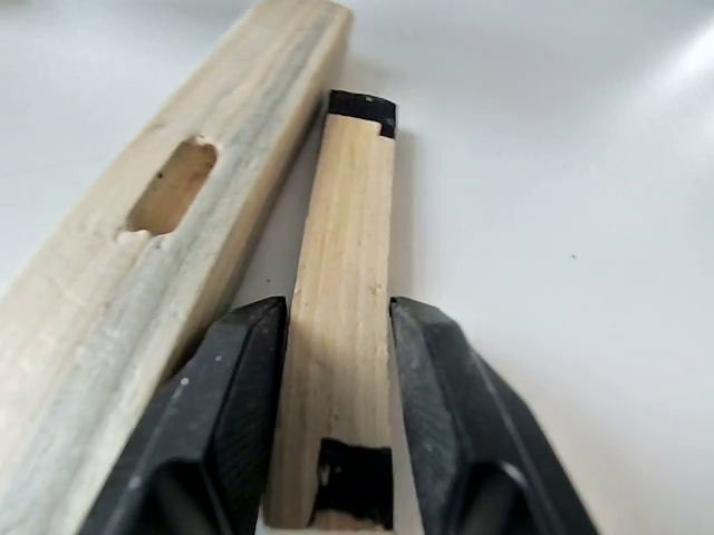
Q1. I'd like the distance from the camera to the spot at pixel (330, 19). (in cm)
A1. 13.5

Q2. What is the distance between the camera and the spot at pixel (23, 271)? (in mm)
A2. 74

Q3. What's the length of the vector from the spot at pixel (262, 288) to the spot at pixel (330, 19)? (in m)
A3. 0.113

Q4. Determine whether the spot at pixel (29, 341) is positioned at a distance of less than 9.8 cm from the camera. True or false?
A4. True

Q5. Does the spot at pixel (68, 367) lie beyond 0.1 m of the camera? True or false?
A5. False

